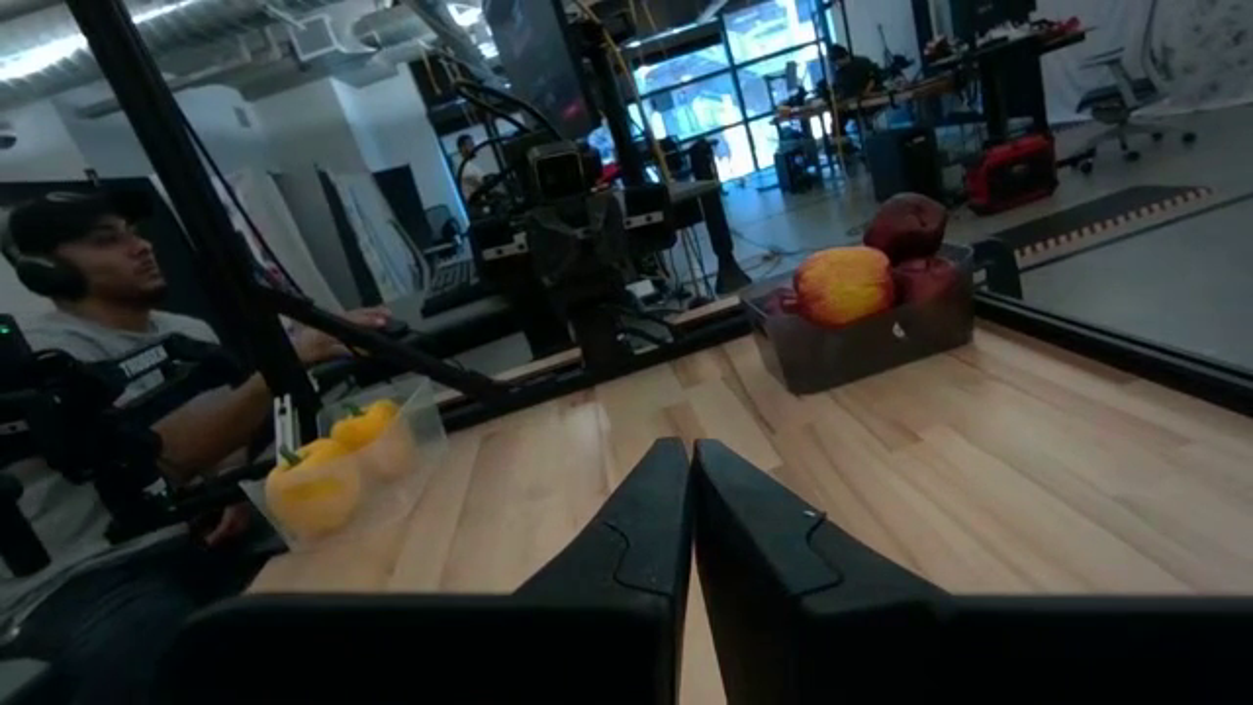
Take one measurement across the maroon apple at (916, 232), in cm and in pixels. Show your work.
True size ≈ 6.2 cm
Endpoints: (880, 210), (938, 246)
Size in the image = √((938 - 880)² + (246 - 210)²) = 68 px
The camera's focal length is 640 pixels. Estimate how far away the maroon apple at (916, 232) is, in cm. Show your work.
Depth = focal length × true size / size in the image = 640 × 6.2 / 68 = 58.4 cm
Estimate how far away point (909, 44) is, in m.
4.579
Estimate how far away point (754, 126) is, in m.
4.813
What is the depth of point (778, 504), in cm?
8.0
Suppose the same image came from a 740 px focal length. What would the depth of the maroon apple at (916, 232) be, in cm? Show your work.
Depth = focal length × true size / size in the image = 740 × 6.2 / 68 = 67.5 cm
